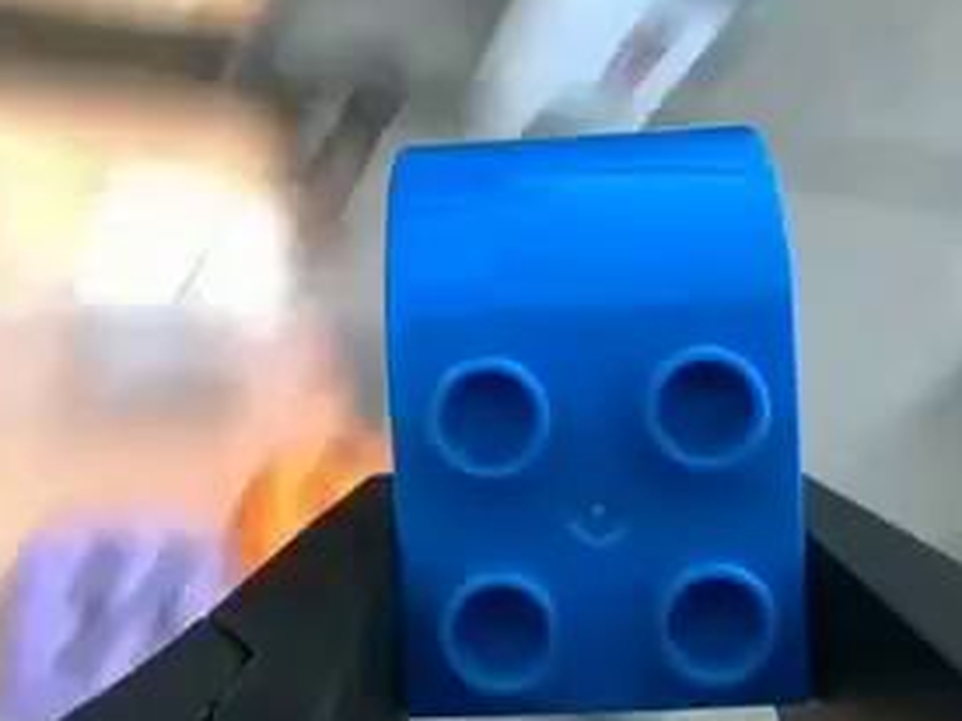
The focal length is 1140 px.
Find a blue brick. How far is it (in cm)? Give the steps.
Location: (589, 428)
Edges: (583, 139), (605, 713)
Apparent span = sqrt((605 - 583)^2 + (713 - 139)^2) = 574 px
True span: about 4.5 cm
Distance = focal length * true span / apparent span = 1140 * 4.5 / 574 = 8.9 cm
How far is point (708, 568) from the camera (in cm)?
8.5
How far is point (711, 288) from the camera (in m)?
0.08
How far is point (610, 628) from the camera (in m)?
0.09
